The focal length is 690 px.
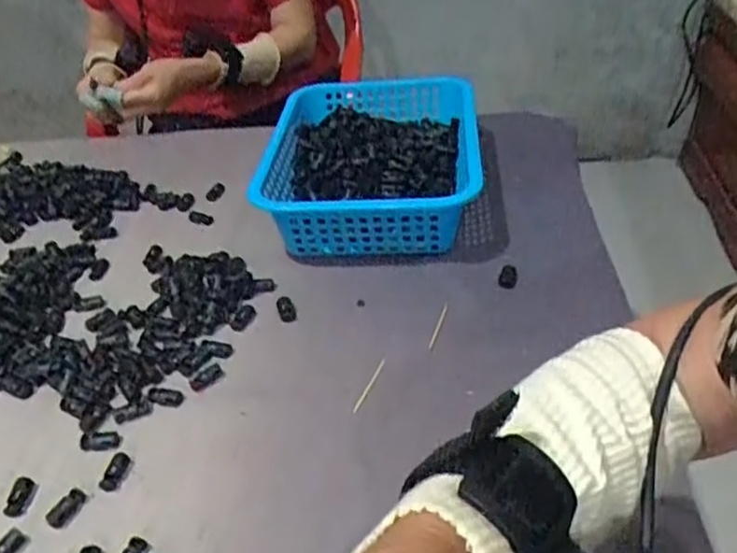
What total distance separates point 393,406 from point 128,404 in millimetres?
211

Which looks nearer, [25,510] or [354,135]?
[25,510]

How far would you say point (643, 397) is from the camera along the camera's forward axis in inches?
10.87

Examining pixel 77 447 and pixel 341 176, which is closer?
pixel 77 447

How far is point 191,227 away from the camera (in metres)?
0.760

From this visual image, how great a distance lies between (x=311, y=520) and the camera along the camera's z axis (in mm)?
467

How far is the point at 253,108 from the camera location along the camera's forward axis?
3.545 ft

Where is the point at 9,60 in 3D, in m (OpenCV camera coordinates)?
(-0.889, -0.536, 1.715)

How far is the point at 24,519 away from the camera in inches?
18.61

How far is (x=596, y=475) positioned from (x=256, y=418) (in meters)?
0.334

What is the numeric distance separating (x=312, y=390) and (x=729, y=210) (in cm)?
213.7

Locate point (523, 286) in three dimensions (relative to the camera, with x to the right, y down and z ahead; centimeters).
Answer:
(14.8, 0.9, 66.0)

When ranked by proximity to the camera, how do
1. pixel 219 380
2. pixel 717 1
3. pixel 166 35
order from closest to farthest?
pixel 219 380, pixel 166 35, pixel 717 1

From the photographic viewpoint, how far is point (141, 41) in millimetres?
1125

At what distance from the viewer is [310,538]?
1.500ft

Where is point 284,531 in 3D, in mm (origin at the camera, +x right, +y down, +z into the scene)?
(-56, 170, 460)

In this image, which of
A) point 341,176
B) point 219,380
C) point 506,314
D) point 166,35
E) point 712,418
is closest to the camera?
point 712,418

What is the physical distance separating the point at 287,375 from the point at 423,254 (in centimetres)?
19.5

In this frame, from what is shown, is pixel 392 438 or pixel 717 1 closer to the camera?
pixel 392 438

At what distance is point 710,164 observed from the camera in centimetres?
205.1

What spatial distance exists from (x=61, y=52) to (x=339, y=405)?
1477 mm

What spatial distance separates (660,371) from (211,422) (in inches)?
13.95

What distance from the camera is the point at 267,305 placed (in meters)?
0.637
